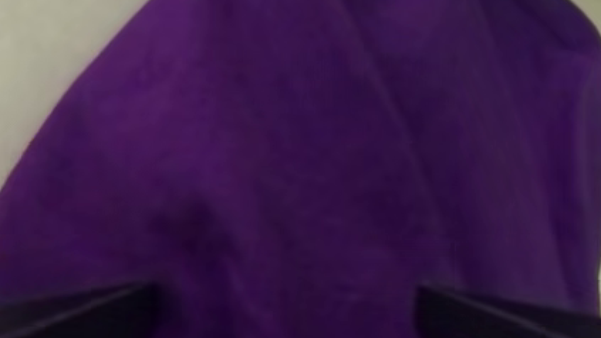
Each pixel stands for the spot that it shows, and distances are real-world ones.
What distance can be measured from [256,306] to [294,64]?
2.80 inches

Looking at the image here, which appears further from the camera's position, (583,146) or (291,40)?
(583,146)

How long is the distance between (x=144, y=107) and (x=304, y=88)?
4.7 cm

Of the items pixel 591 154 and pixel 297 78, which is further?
pixel 591 154

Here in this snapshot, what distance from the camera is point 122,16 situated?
0.527ft

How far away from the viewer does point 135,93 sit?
0.426 ft

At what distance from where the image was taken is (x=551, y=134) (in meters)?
0.21

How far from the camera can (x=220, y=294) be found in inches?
5.02

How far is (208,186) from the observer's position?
0.13 m

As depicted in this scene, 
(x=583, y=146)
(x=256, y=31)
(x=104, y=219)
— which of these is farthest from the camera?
(x=583, y=146)

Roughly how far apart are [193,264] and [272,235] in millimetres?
23

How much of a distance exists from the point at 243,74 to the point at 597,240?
185mm

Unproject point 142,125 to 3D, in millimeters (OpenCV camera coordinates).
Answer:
(-42, -12, 127)

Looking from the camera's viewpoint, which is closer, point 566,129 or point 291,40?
point 291,40

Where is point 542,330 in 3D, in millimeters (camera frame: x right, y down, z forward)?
(37, 24, 65)

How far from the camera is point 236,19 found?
0.470ft

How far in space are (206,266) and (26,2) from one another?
0.11 m

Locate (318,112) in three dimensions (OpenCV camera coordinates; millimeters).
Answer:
(5, -17, 144)

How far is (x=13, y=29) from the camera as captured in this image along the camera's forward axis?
14.4 cm

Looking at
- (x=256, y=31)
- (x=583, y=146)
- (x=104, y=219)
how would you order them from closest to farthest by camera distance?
(x=104, y=219) < (x=256, y=31) < (x=583, y=146)

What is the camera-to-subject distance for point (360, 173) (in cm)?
14.3

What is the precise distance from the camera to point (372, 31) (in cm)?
16.7

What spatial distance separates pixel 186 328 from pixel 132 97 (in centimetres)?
6.5
